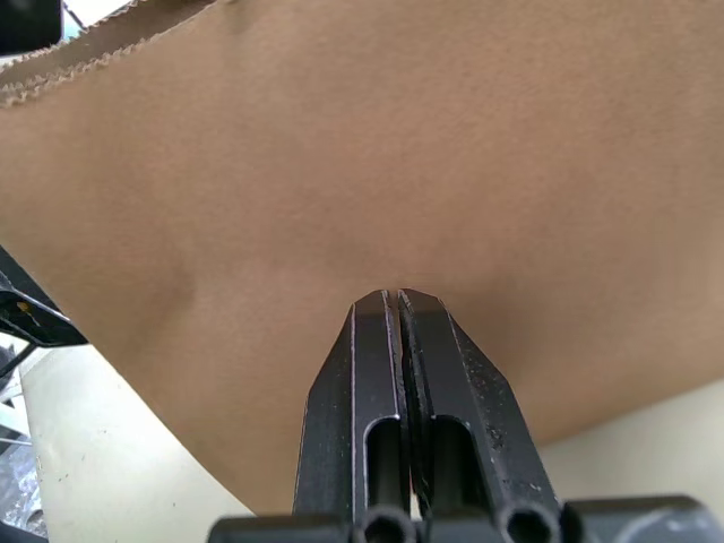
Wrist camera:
What's the camera's distance to the point at (489, 230)? In cm, please. Just the number. 9.2
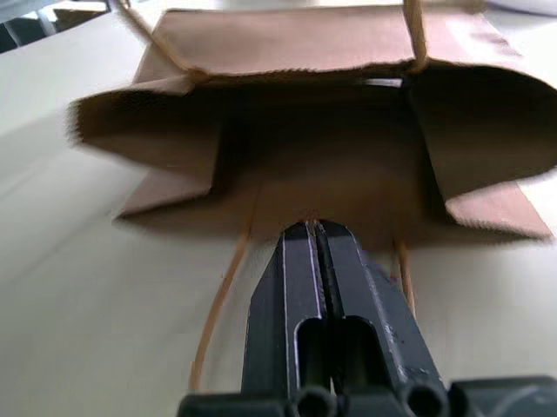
What's the camera's distance to the point at (398, 275)? In cm, please. Just the number. 13.3
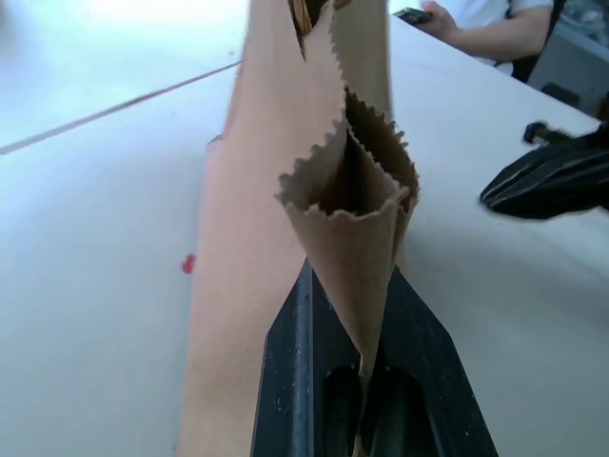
What's the camera's distance to the point at (176, 100)? In cm, please. Just the number. 30.0
